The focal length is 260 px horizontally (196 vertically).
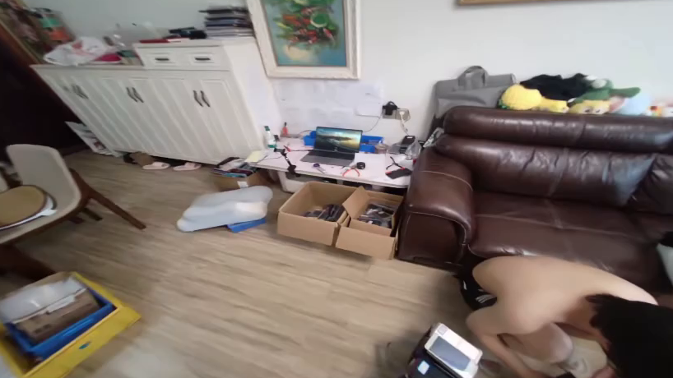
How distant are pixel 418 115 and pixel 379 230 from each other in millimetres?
1024

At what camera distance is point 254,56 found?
5.212 feet

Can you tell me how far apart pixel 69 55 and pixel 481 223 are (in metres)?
2.98

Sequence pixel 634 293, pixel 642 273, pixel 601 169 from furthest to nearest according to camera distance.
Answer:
pixel 601 169 > pixel 642 273 > pixel 634 293

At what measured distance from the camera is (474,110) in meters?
1.40

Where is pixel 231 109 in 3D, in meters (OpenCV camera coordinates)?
(-0.730, -0.734, 1.786)

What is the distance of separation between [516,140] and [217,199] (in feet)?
5.80

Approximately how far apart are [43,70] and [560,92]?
3.56m

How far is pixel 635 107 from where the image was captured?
1.20 metres

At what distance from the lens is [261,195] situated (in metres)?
1.79

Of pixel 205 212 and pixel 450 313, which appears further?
pixel 205 212

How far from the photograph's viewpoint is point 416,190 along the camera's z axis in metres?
1.29

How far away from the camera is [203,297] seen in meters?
1.41

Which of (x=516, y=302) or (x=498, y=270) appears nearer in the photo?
(x=516, y=302)

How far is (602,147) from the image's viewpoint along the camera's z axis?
125.9 cm

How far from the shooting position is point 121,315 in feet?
4.40

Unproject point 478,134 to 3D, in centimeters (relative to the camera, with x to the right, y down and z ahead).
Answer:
(80.1, -41.2, 139.5)

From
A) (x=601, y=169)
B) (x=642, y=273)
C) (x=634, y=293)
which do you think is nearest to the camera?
(x=634, y=293)

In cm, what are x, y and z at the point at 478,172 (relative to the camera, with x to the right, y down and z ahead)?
(84.3, -13.1, 147.6)

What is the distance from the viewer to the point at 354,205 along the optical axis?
1517mm

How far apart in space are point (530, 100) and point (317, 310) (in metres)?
1.81

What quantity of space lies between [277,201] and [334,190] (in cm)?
63.9

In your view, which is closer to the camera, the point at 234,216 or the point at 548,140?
the point at 548,140
